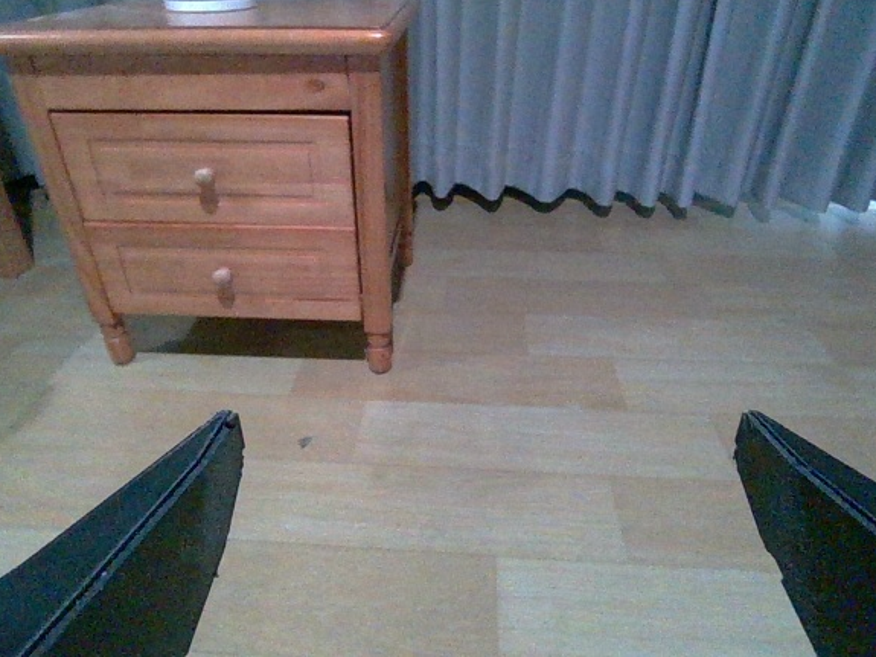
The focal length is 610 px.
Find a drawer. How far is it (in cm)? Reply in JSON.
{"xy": [142, 168], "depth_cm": 77.8}
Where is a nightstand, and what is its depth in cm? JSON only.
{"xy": [224, 153], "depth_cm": 76.6}
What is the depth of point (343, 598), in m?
0.636
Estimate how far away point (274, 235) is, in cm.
81.4
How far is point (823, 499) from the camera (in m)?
0.081
